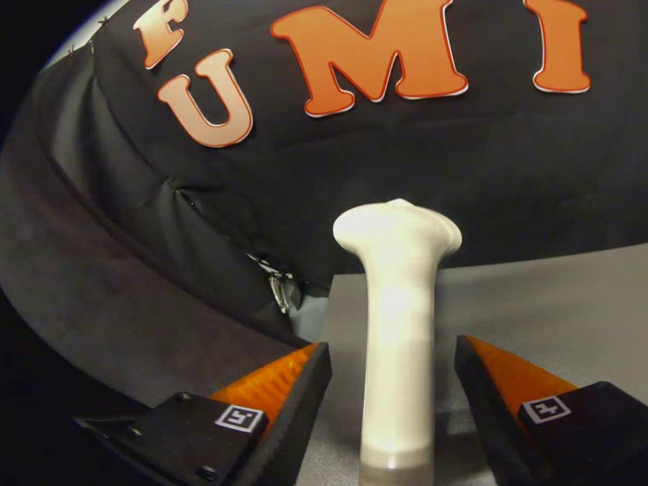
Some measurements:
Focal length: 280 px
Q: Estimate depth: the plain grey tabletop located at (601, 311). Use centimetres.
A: Maybe 11.9 centimetres.
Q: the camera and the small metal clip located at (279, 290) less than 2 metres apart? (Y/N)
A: Y
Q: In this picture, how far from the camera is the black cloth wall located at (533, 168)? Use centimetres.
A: About 53.3 centimetres from the camera.
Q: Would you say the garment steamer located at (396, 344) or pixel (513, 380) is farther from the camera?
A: That's the garment steamer located at (396, 344).
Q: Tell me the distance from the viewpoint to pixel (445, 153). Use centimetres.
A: About 59.0 centimetres from the camera.
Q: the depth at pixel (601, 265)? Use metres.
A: Pixel (601, 265) sits about 0.139 metres away.
